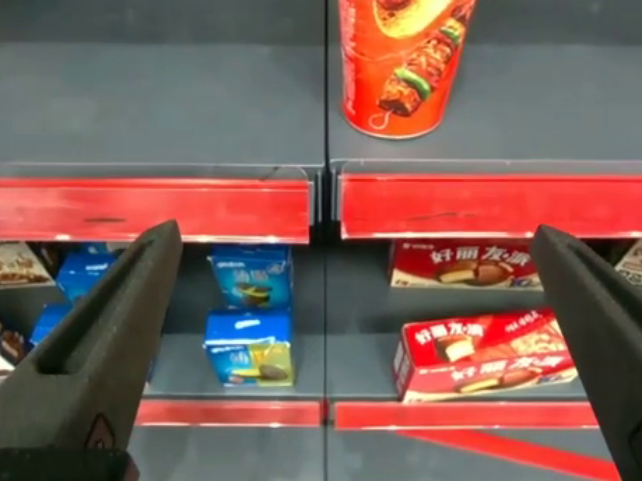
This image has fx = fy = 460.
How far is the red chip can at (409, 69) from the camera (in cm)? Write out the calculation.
True size ≈ 6.7 cm
Edges: (344, 69), (456, 69)
Size in the image = 456 - 344 = 112 px
Distance = focal length · true size / size in the image = 460 · 6.7 / 112 = 27.5 cm
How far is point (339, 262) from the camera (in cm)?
71.7
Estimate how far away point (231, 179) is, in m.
0.281
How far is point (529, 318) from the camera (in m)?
0.553
